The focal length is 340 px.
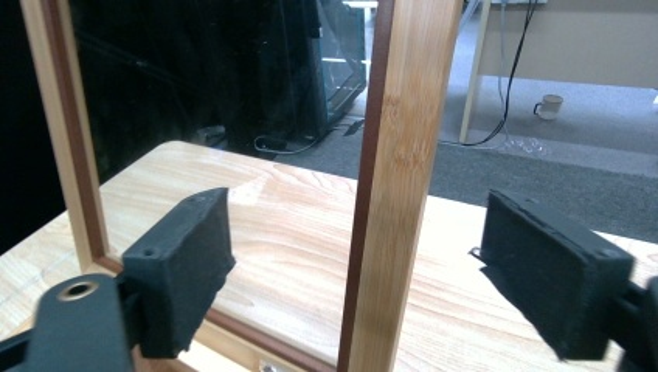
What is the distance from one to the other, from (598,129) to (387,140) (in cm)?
190.4

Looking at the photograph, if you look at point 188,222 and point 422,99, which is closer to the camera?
point 188,222

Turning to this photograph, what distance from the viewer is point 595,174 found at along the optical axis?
1.324m

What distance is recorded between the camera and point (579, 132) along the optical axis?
1.537 meters

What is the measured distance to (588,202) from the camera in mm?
1217

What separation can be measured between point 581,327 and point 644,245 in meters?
0.331

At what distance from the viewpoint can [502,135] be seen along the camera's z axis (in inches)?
62.09

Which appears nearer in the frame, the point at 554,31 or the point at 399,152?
the point at 399,152

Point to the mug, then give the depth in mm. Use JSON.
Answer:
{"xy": [550, 106], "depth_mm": 1619}

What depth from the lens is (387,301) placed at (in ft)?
0.430

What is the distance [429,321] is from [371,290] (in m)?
0.165

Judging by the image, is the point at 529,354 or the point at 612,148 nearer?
the point at 529,354

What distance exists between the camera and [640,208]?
3.849 ft

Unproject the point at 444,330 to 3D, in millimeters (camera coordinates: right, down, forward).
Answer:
(90, 113, 261)

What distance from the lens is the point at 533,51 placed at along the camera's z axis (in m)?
1.196

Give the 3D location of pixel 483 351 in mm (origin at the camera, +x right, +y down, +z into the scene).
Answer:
(114, 122, 246)

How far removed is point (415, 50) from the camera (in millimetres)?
95

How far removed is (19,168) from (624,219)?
1748 mm
